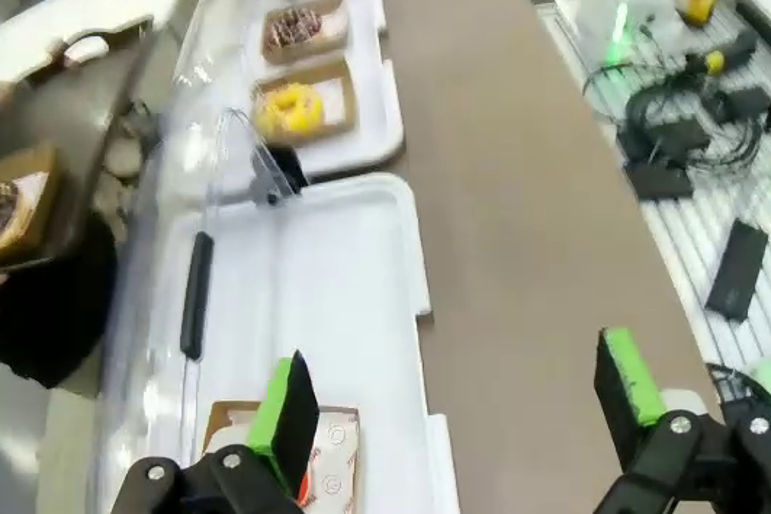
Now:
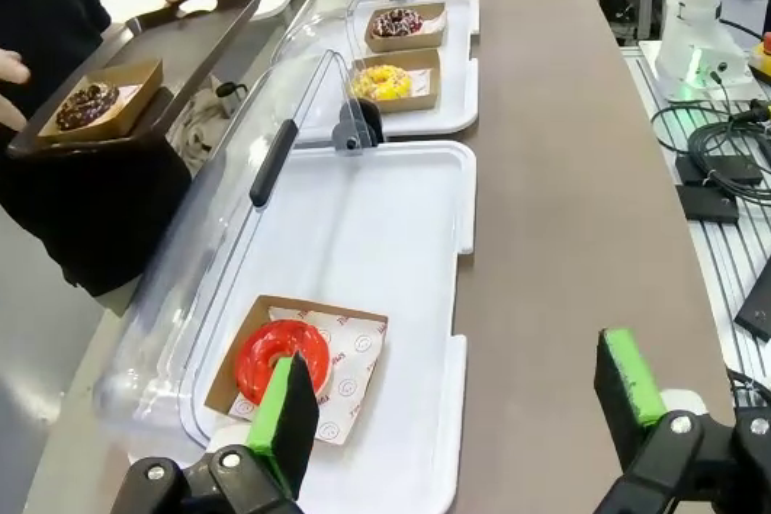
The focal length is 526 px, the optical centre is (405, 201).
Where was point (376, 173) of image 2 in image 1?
[306, 226]
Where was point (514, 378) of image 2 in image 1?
[503, 445]
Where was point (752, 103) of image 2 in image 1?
[688, 54]
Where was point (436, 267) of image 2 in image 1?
[395, 333]
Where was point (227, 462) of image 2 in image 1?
on the gripper
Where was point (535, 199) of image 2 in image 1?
[485, 229]
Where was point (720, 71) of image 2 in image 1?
[649, 24]
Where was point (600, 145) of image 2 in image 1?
[543, 148]
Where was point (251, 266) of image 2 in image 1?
hidden
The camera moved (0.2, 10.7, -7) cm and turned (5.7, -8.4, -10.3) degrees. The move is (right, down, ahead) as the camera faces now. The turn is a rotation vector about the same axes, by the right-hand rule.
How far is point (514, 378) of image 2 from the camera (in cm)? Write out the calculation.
Same point in image 1: (503, 445)
Lens distortion: too large to triangulate
Depth by eye ≈ 44.7 cm
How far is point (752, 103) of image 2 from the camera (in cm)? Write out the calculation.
Same point in image 1: (688, 54)
Lens distortion: too large to triangulate
Depth by eye ≈ 83.3 cm
